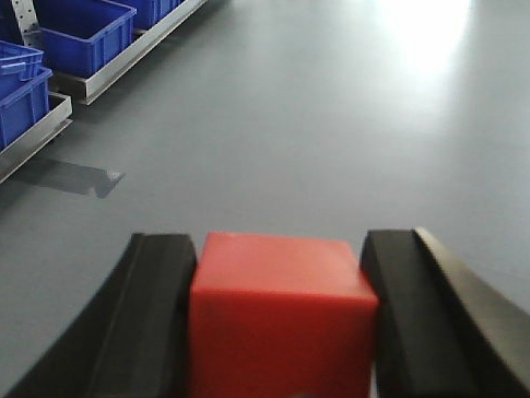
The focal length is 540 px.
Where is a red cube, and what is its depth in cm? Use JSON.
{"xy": [282, 307], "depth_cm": 9.3}
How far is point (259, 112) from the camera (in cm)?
216.0
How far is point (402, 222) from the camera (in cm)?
159.1
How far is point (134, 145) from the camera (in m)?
1.987
